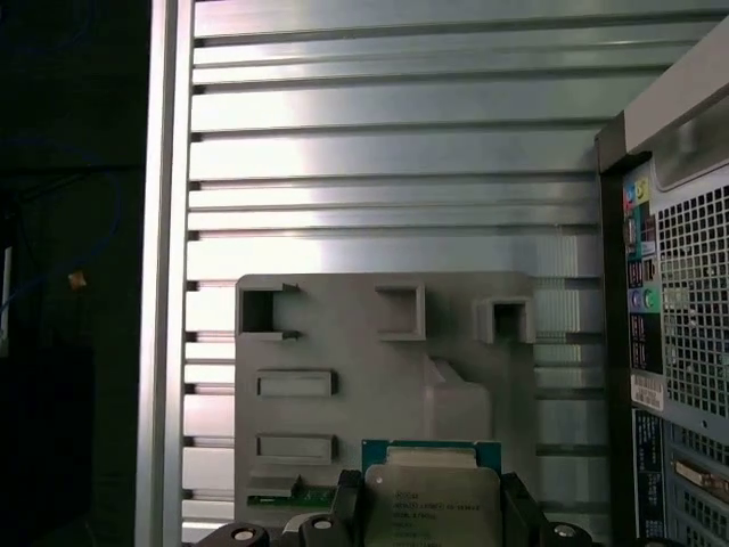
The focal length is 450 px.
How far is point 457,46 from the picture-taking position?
344mm

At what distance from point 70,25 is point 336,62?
139.5cm

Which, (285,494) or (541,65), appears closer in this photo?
(285,494)

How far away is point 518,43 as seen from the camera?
13.38 inches

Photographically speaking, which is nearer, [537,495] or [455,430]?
[455,430]

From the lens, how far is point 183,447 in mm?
345

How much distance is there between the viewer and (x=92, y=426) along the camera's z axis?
3.923ft

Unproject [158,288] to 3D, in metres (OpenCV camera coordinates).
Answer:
(-0.162, 0.008, 0.351)

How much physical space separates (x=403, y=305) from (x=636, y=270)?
0.16m

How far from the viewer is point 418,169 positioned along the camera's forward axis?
34.0cm

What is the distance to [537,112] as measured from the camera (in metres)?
0.34

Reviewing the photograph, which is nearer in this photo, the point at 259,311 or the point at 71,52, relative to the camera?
the point at 259,311

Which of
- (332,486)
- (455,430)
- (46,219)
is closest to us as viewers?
(455,430)

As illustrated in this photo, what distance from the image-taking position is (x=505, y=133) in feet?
1.10

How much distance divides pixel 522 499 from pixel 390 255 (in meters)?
0.23

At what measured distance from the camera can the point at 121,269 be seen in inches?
47.99

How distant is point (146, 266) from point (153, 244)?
1.8cm

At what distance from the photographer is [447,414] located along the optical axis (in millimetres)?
187

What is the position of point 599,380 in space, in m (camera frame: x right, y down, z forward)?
(0.167, 0.072, 0.320)

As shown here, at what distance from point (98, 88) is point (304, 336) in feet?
4.34

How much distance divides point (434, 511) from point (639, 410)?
0.24 metres

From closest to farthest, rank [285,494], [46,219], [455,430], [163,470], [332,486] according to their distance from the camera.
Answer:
1. [455,430]
2. [285,494]
3. [332,486]
4. [163,470]
5. [46,219]

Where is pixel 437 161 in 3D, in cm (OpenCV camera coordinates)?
(5.4, -8.9, 33.9)
